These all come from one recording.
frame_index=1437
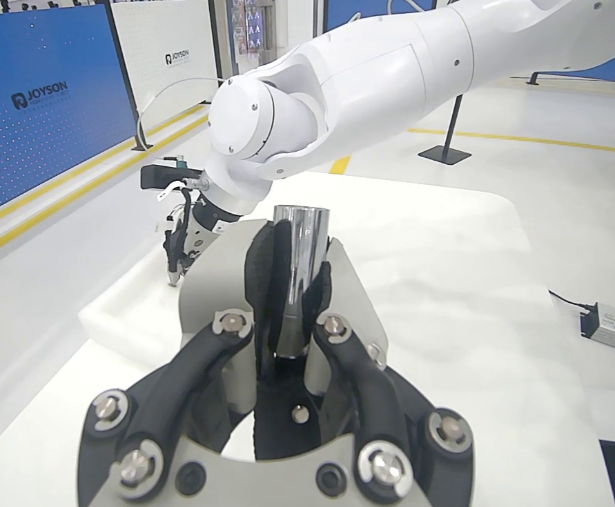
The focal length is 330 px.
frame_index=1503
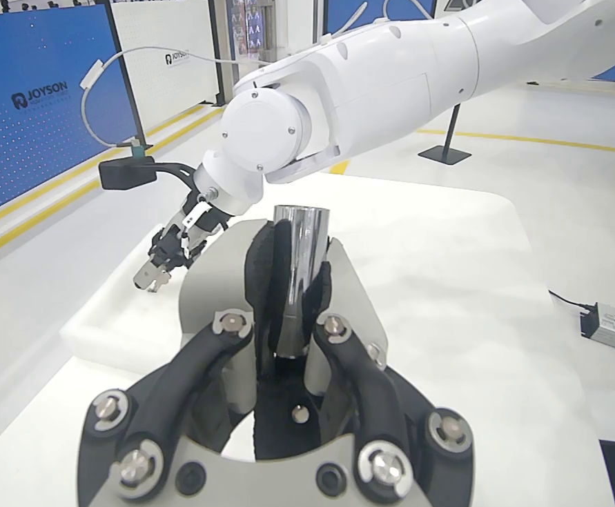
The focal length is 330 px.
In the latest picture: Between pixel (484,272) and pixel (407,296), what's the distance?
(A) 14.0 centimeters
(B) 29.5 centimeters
(A) 14.0 centimeters
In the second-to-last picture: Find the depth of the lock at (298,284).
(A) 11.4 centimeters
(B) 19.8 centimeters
(A) 11.4 centimeters
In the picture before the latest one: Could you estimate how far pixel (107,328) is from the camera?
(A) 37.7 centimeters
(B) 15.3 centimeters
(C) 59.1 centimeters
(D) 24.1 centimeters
(A) 37.7 centimeters
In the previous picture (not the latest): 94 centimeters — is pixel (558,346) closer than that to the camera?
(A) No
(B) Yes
(B) Yes
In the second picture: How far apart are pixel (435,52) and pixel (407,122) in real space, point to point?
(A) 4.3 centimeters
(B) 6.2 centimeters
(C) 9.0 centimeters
(B) 6.2 centimeters
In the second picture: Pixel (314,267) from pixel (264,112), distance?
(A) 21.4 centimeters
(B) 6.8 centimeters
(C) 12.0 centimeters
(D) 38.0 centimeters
(A) 21.4 centimeters
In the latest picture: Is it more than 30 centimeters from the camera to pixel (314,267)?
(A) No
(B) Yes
(A) No
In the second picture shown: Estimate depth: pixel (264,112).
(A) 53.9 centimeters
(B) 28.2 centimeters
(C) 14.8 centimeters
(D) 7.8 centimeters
(B) 28.2 centimeters
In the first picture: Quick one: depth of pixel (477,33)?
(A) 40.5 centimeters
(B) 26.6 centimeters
(B) 26.6 centimeters
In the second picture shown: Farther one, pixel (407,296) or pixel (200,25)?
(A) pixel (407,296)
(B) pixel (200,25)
(B) pixel (200,25)
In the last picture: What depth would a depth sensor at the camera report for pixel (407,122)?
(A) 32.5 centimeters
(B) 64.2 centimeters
(A) 32.5 centimeters
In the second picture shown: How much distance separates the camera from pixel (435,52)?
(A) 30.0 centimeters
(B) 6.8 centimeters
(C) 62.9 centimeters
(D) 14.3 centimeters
(A) 30.0 centimeters
